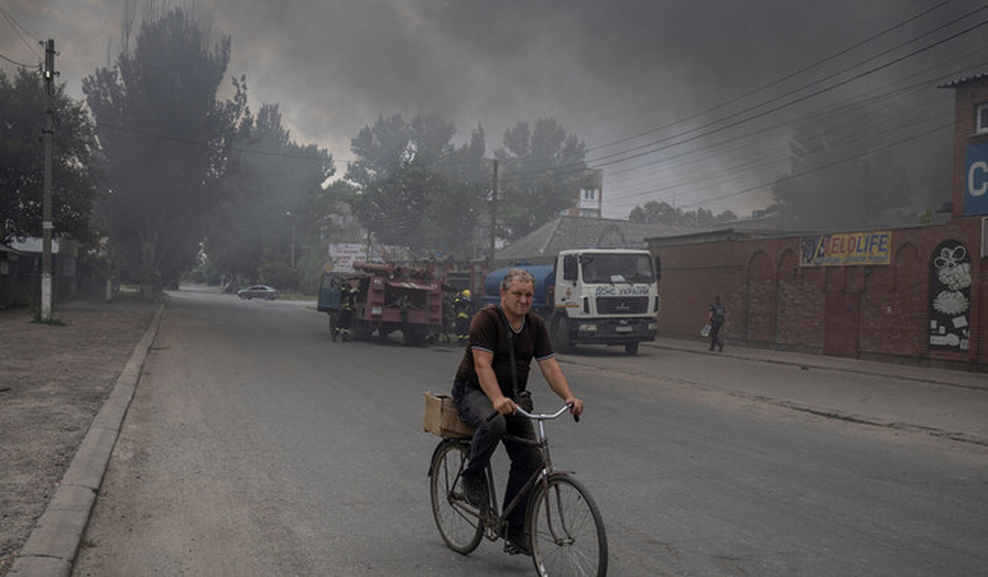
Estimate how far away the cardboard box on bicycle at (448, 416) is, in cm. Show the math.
Endpoints: (422, 428), (473, 428)
Real size: about 29.4 cm
Size in pixels = 473 - 422 = 51 px
Focal length: about 810 px
Distance = focal length * real size / size in pixels = 810 * 29.4 / 51 = 466.9 cm
